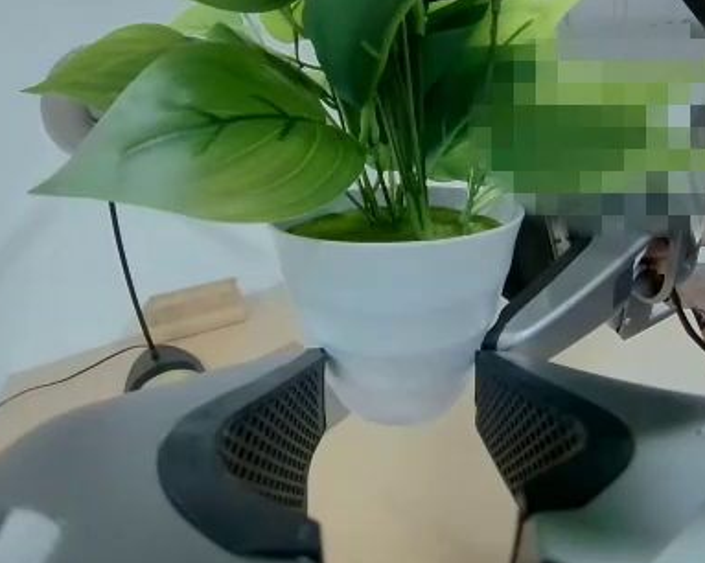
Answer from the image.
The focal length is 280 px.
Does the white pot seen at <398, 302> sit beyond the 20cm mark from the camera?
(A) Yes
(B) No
B

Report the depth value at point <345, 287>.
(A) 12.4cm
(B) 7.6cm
B

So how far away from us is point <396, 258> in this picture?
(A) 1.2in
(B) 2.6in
B

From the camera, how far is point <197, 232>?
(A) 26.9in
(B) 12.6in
A

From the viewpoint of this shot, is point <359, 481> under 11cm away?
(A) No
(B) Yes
A

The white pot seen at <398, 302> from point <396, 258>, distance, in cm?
1.4cm.

